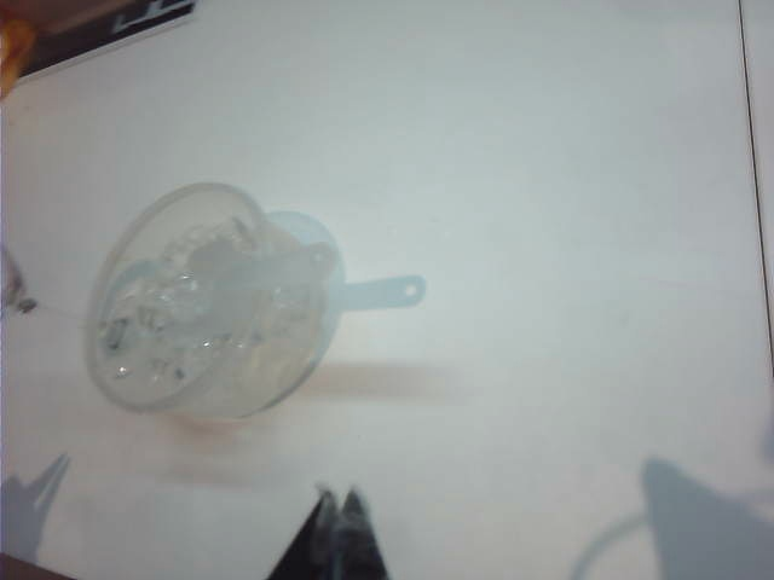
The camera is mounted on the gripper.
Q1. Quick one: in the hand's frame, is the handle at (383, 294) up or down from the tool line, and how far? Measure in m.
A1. Down 0.113 meters.

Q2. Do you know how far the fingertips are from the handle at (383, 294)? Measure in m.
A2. 0.273 meters.

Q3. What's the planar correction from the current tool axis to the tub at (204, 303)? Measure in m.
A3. Left 0.115 meters; down 0.109 meters.

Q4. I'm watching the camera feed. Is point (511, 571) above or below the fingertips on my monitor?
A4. Below.

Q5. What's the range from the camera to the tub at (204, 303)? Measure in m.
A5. 0.348 meters.

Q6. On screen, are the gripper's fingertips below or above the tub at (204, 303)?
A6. Below.

